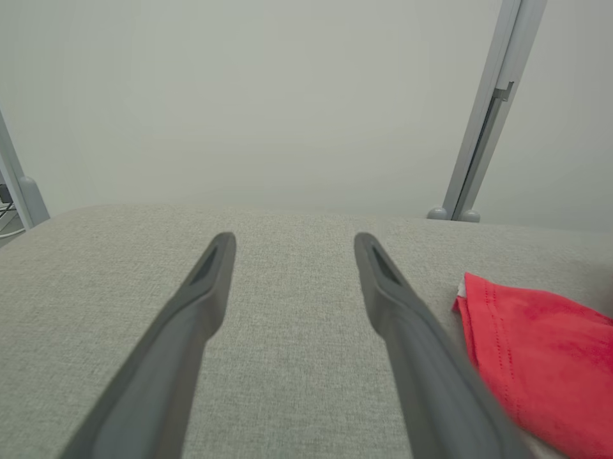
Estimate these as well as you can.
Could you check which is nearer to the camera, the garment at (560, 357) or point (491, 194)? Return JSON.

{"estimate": "garment at (560, 357)"}

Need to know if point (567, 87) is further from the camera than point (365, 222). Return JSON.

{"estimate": true}

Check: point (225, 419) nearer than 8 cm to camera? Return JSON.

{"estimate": false}

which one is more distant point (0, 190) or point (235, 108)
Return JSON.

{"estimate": "point (0, 190)"}

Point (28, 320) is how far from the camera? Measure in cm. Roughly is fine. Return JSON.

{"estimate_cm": 23}

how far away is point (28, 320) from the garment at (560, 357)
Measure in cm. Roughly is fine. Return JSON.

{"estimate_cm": 37}

